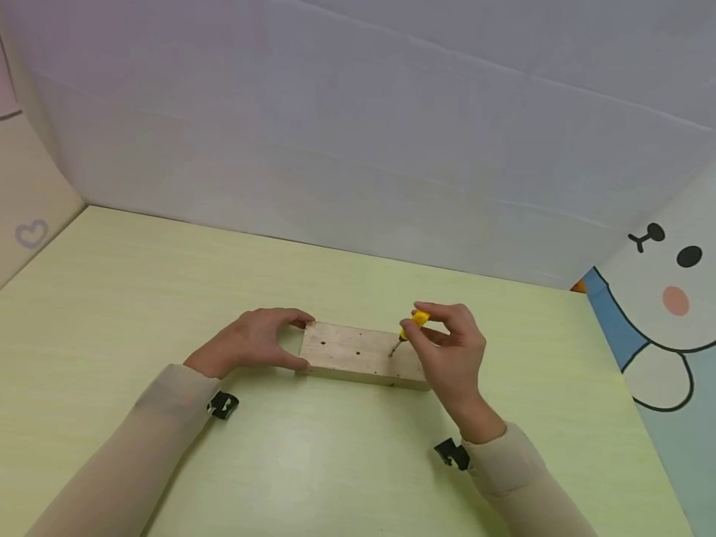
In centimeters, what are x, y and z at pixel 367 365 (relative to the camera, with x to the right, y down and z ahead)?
(1.4, 15.2, 50.0)

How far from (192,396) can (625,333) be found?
68.3 centimetres

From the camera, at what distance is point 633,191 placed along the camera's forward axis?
553 mm

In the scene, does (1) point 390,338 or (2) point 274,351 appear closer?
(2) point 274,351

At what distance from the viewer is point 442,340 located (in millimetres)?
434

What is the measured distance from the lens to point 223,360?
0.422 m

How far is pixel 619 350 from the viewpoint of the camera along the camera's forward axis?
0.619m

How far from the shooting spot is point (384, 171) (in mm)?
556

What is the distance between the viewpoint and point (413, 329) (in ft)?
1.304

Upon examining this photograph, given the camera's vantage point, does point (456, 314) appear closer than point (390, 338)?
Yes

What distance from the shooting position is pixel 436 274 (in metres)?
0.706

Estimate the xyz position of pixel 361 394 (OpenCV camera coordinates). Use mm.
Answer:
(5, 199, 508)

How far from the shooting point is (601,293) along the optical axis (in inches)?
26.81

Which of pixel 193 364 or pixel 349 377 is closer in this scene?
pixel 193 364

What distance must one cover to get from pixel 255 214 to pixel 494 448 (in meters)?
0.522

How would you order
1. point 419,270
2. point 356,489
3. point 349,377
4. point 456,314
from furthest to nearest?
point 419,270, point 349,377, point 356,489, point 456,314

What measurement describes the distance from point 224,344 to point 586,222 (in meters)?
0.630

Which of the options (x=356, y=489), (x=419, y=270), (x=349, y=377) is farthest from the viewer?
(x=419, y=270)

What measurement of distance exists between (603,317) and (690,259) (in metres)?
0.195

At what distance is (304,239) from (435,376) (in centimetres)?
39.0

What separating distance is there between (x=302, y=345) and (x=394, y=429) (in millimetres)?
178

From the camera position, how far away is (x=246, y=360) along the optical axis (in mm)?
434

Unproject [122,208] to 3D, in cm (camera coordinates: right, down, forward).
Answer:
(-42.0, -12.0, 65.9)
